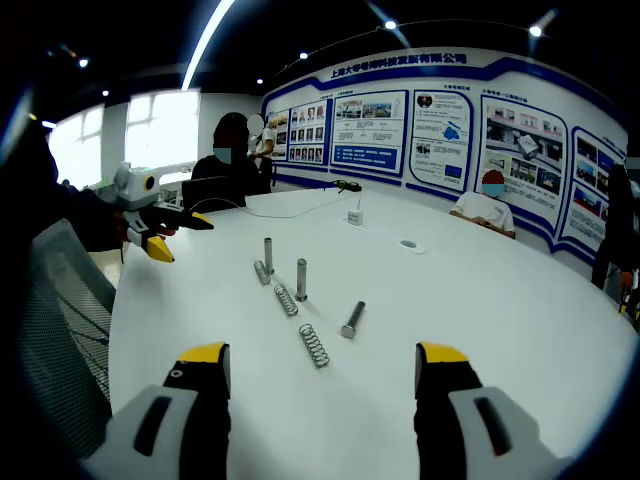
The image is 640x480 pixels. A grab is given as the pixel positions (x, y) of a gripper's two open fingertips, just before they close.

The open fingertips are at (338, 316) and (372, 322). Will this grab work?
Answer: Yes

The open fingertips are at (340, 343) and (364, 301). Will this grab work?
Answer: Yes

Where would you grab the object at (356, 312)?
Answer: [[342, 316], [367, 324]]

